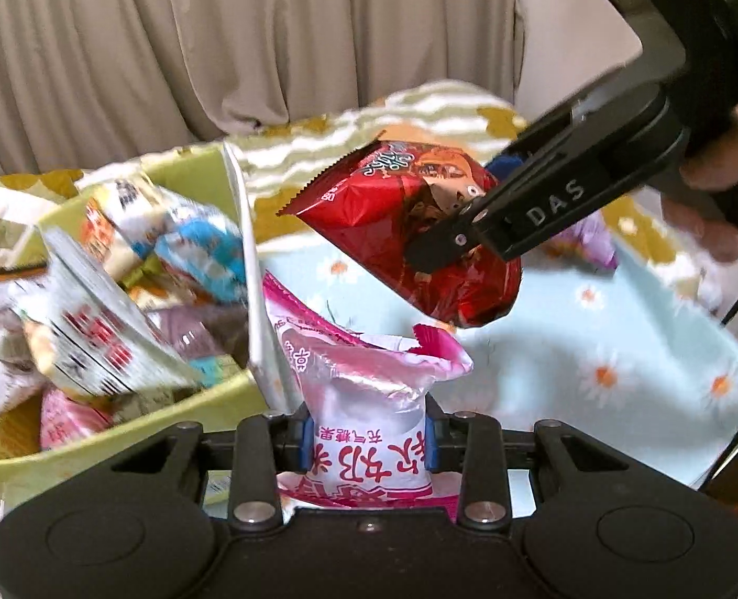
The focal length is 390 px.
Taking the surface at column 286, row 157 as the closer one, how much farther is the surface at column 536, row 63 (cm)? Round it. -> approximately 17 cm
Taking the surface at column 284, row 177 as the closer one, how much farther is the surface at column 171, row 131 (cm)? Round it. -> approximately 26 cm
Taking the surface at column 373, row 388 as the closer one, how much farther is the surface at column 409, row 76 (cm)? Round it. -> approximately 121 cm
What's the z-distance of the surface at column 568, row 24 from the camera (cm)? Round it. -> approximately 96 cm
